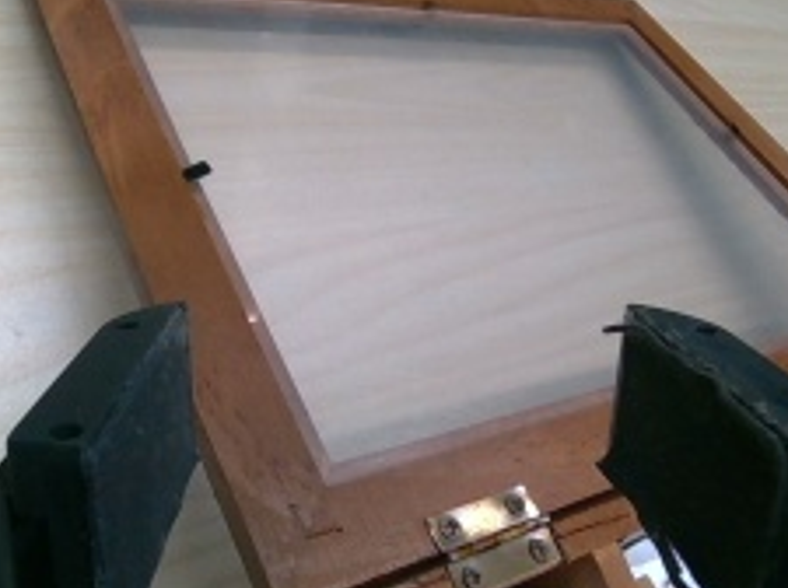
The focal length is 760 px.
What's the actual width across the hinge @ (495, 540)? 1.5 centimetres
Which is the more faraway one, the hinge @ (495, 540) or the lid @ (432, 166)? the lid
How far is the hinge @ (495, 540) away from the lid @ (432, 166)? 14.9 centimetres
